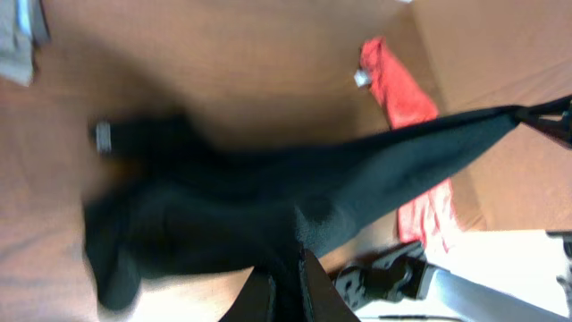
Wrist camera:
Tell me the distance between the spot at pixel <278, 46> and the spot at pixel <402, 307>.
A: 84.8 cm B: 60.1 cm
B

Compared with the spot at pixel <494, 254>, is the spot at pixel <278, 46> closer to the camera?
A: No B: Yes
B

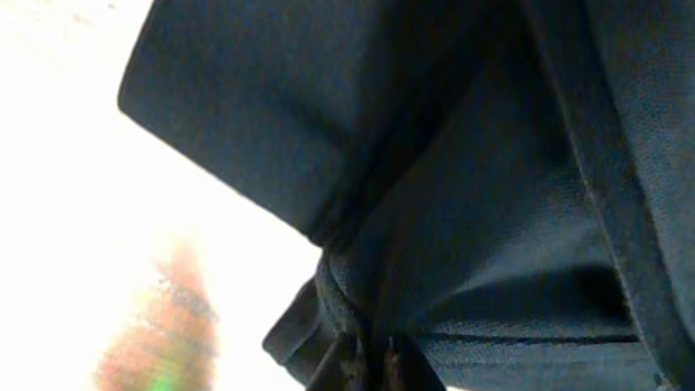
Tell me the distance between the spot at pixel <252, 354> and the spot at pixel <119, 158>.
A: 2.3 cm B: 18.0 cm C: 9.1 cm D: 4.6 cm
C

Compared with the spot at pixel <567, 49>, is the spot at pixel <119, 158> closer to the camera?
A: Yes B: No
B

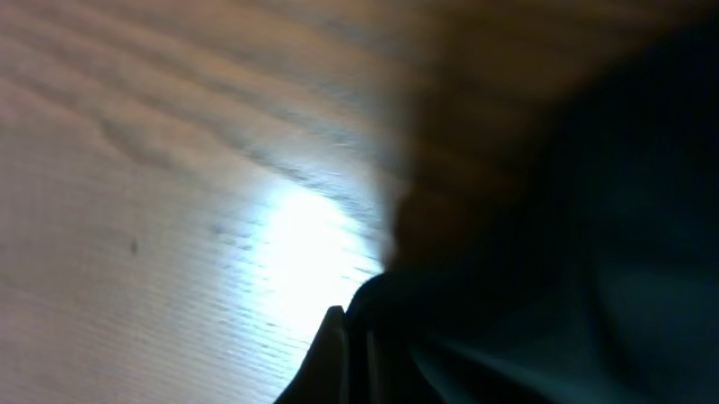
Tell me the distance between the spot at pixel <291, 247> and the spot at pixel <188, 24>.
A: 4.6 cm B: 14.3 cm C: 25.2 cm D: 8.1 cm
D

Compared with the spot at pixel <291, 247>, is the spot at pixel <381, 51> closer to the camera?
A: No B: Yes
B

